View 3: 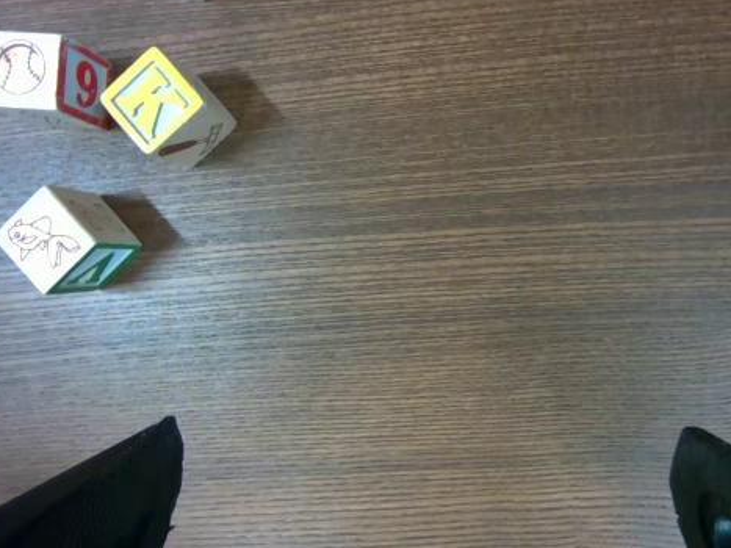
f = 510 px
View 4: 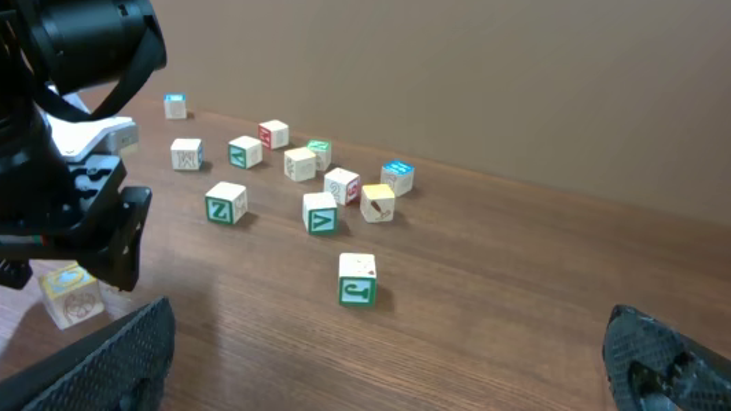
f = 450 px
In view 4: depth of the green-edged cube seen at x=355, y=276 Around 13.8 in.
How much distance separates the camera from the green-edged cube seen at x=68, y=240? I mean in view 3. The depth is 7.4 in.
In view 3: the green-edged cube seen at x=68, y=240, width It's about 1.6 in across.
